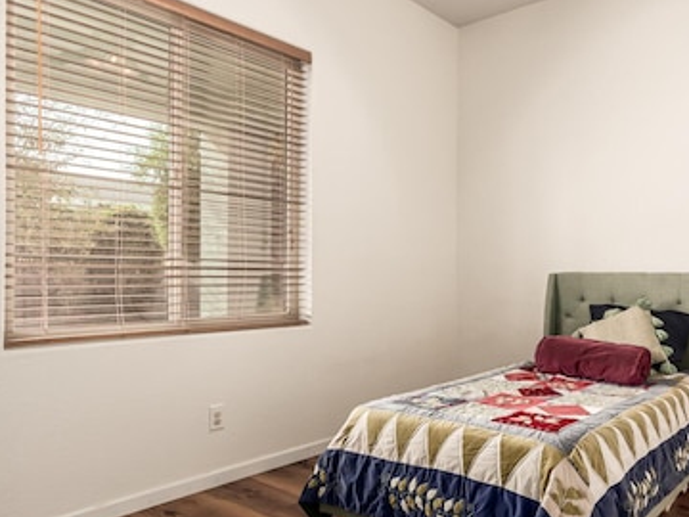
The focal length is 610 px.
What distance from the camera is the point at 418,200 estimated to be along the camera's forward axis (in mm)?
4173

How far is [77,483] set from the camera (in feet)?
8.78

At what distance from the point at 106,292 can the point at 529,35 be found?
3.07 metres

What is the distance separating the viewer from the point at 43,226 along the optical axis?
266 cm

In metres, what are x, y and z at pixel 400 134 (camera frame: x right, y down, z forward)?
(0.39, -0.82, 4.06)

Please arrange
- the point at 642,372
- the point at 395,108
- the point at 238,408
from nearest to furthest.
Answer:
the point at 642,372
the point at 238,408
the point at 395,108

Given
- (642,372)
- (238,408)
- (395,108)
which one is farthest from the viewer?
(395,108)

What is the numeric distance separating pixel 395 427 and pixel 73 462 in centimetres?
136

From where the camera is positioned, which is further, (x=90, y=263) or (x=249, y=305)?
(x=249, y=305)

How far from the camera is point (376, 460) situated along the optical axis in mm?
2189

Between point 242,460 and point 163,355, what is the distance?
729 millimetres

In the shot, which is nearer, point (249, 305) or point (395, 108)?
point (249, 305)

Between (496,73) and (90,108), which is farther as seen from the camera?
(496,73)

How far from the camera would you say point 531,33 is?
4031mm

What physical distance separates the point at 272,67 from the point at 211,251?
1070 millimetres

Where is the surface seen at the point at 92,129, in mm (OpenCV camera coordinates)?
(-1027, -540, 2793)

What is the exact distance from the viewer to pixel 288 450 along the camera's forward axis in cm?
343

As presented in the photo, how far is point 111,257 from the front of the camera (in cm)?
285

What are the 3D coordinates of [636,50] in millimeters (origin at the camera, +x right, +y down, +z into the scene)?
(1769, -1264, 3457)

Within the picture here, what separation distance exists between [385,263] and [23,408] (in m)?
2.09

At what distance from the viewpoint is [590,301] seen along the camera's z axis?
3.48 metres

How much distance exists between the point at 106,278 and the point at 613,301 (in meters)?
2.63

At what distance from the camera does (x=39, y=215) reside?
2.65 meters
